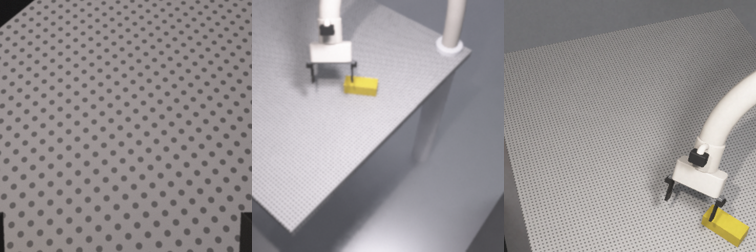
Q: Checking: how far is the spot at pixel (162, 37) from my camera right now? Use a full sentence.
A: The spot at pixel (162, 37) is at a depth of 26.9 cm.
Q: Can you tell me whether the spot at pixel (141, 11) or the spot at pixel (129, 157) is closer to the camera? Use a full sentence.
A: Checking the spot at pixel (141, 11) against the spot at pixel (129, 157), the one with less depth is the spot at pixel (129, 157).
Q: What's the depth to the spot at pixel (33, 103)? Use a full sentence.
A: The distance from the camera to the spot at pixel (33, 103) is 24.6 cm.
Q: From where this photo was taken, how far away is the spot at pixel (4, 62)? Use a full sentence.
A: The camera depth at the spot at pixel (4, 62) is 26.1 cm.
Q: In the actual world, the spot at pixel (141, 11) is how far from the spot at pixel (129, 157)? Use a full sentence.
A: The real-world distance between the spot at pixel (141, 11) and the spot at pixel (129, 157) is approximately 13.3 cm.
